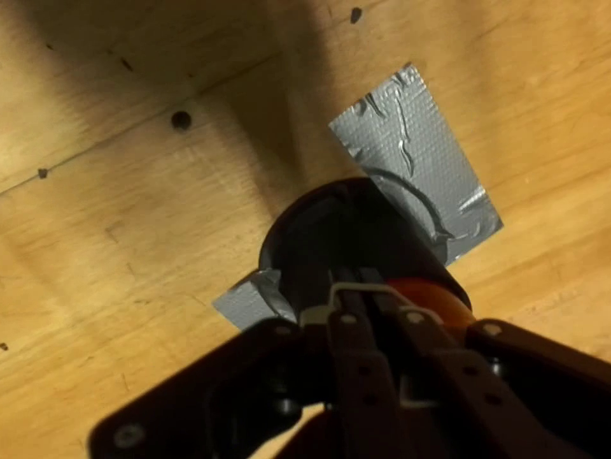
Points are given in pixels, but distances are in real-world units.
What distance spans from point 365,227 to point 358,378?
5.83 inches

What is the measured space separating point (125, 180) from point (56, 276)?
0.07m

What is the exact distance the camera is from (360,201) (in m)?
0.25

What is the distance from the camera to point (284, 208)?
0.25m

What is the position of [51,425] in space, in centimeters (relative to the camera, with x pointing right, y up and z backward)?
(-16.7, -12.9, -29.6)

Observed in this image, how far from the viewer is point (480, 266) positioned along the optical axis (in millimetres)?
313

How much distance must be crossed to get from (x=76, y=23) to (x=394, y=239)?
0.557 ft

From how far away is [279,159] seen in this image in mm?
239

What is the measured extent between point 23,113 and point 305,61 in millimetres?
128

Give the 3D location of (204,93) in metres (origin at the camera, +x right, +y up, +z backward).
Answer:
(-0.047, 0.063, -0.212)

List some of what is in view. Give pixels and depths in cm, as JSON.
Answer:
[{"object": "elastic rubber", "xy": [363, 288], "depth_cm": 15.5}]

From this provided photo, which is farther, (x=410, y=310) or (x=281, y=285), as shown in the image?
(x=281, y=285)

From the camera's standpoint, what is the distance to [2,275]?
0.23 m

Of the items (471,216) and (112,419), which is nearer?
(112,419)

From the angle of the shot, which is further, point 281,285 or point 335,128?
point 281,285

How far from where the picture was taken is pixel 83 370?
0.912 ft

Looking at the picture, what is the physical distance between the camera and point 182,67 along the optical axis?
0.669 feet

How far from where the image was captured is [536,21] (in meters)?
0.23
